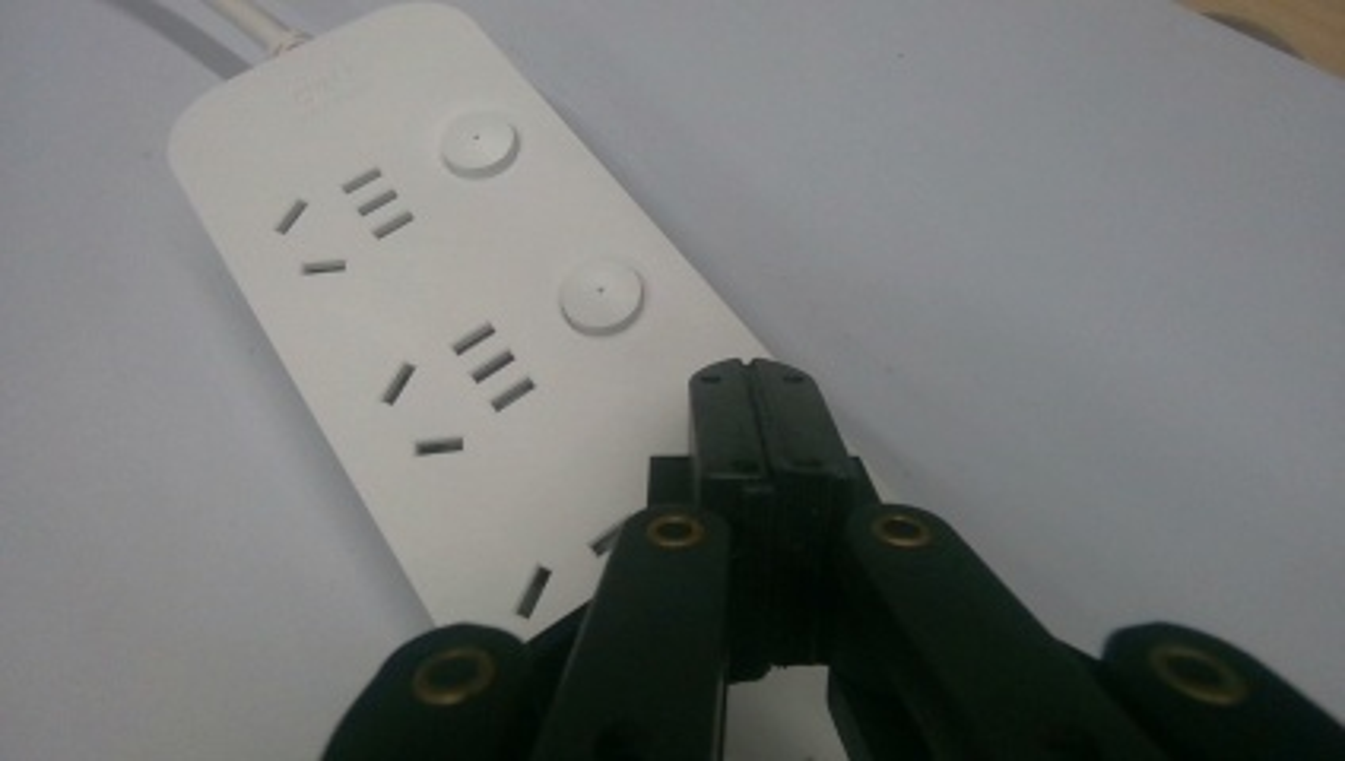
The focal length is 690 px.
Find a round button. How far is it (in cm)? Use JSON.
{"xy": [604, 286], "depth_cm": 11.9}
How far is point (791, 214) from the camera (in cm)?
16.4
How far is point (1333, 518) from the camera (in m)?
0.137
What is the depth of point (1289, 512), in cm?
13.7
